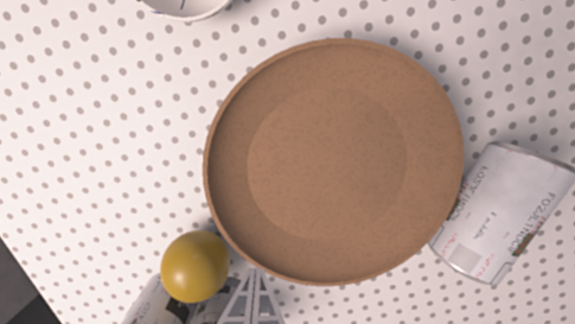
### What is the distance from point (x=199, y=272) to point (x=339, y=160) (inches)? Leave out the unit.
6.7

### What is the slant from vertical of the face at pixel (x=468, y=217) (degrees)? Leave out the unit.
22

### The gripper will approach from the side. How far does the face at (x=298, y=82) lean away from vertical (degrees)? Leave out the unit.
62

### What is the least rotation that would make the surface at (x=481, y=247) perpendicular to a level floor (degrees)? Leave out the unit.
57

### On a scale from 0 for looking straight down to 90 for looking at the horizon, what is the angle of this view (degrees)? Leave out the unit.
17

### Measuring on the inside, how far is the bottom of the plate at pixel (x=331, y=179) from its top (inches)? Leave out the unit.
1.0

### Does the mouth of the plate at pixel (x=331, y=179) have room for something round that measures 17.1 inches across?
no

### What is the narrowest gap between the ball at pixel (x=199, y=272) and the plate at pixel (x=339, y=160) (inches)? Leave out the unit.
0.3

